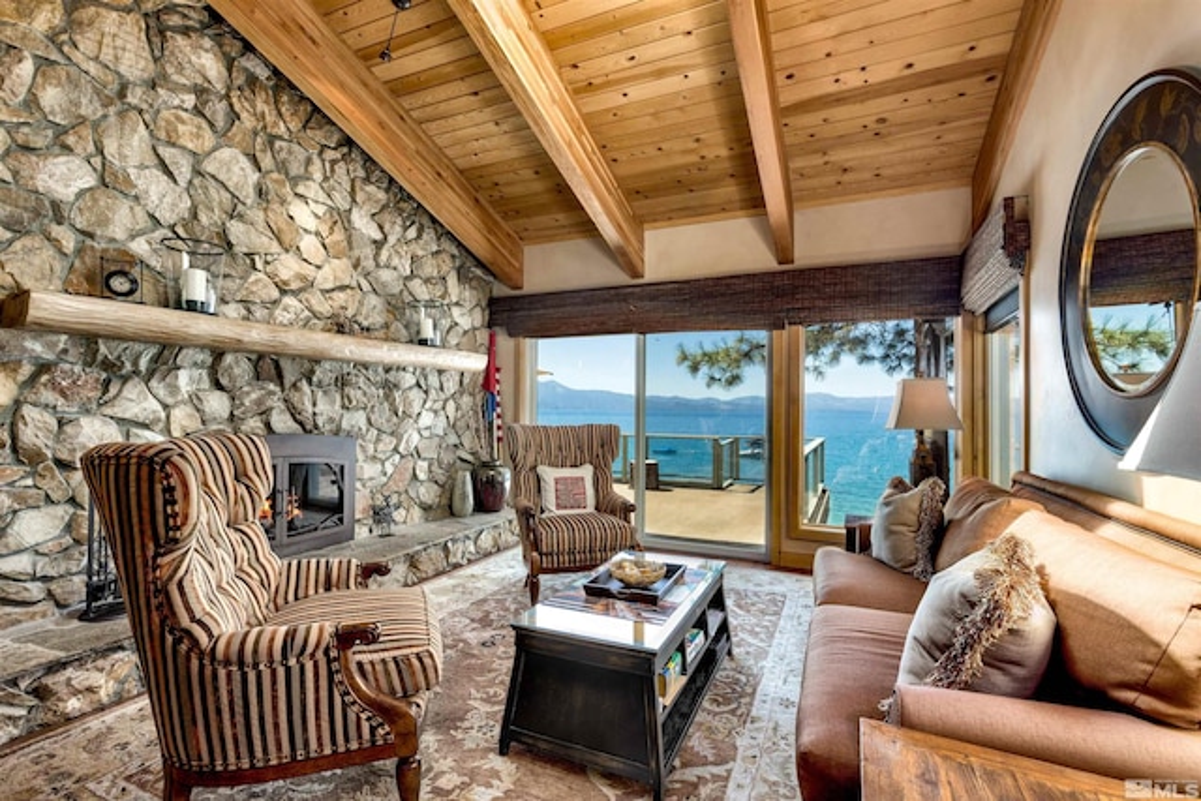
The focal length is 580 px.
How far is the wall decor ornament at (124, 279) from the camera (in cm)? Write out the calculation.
Opposite edges: (121, 250), (121, 300)
Actual span ~ 24.7 cm
Span in the image = 300 - 250 = 50 px
Depth = focal length * actual span / span in the image = 580 * 24.7 / 50 = 286.5 cm
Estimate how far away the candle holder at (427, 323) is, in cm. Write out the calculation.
Opposite edges: (429, 300), (429, 346)
Actual span ~ 37.5 cm
Span in the image = 346 - 300 = 46 px
Depth = focal length * actual span / span in the image = 580 * 37.5 / 46 = 472.8 cm
